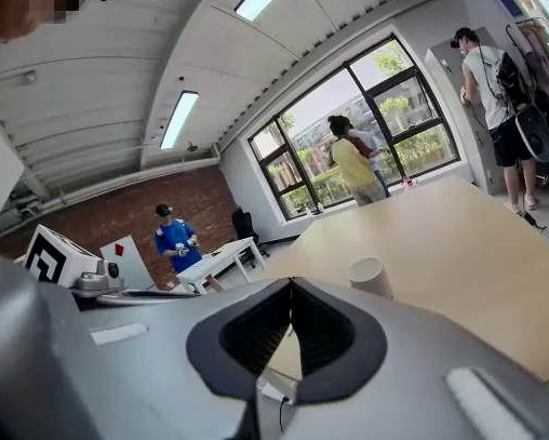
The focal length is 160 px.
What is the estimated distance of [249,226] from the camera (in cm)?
326.2

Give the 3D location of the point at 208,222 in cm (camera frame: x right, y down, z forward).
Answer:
(-145.0, 6.5, 351.2)

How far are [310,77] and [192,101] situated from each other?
5.622 ft

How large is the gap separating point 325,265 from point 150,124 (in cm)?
244.2

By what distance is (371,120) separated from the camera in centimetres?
190.0

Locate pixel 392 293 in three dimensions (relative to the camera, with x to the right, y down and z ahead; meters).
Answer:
(0.249, 0.168, 0.290)

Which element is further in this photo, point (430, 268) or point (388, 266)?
point (388, 266)

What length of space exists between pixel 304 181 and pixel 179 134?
7.969ft

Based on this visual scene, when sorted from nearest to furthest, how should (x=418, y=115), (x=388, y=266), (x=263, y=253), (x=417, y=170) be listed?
(x=388, y=266)
(x=418, y=115)
(x=417, y=170)
(x=263, y=253)

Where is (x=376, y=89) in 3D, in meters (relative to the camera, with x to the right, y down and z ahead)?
(1.425, -1.847, 1.604)

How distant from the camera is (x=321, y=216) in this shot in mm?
2806

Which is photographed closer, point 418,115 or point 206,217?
point 418,115

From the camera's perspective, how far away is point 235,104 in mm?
2354

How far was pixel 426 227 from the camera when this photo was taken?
1.308ft

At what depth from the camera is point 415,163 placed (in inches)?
70.05

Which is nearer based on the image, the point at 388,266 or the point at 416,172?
the point at 388,266

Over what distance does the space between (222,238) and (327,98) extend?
347.3 cm

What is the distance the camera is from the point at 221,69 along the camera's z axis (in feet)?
4.888

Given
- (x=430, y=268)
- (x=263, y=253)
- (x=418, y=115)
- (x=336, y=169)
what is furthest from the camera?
(x=263, y=253)

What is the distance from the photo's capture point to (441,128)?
133.1 centimetres

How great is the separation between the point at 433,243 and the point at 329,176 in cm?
261.1

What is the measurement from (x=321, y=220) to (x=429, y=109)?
2295 mm

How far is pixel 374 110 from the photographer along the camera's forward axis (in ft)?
5.814
